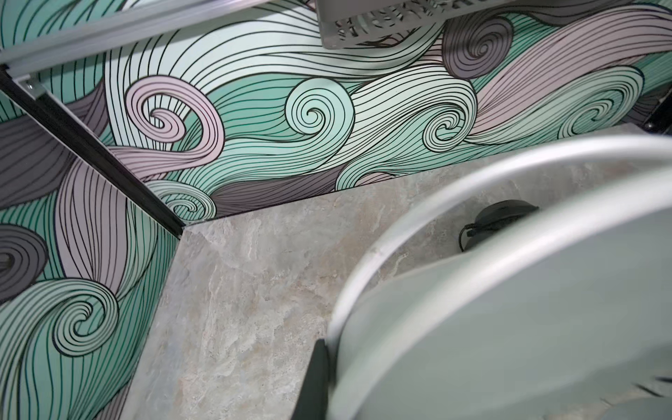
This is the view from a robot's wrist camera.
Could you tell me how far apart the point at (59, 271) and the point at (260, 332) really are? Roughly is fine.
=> approx. 14 in
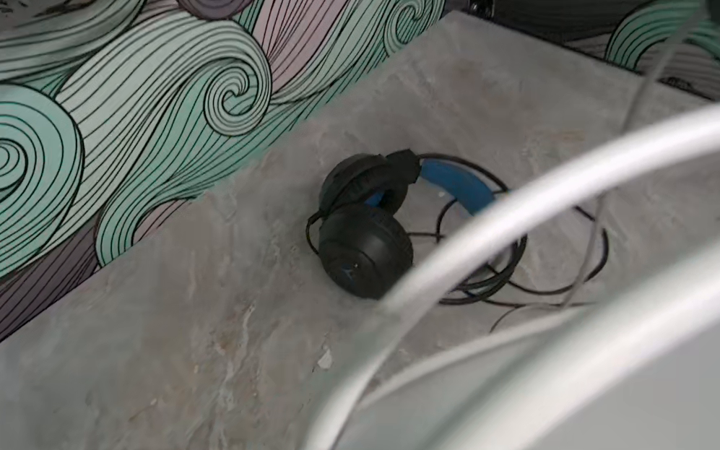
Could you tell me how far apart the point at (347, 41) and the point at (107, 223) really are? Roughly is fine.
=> approx. 17 in
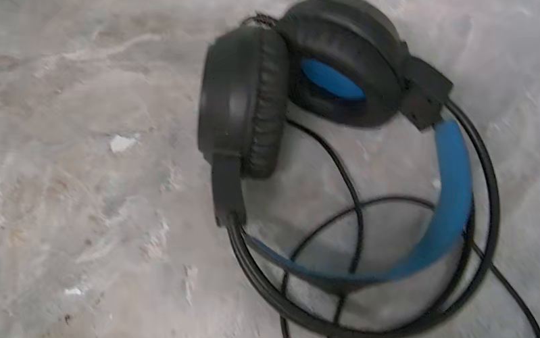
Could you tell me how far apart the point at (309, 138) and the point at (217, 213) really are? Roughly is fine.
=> approx. 5 in
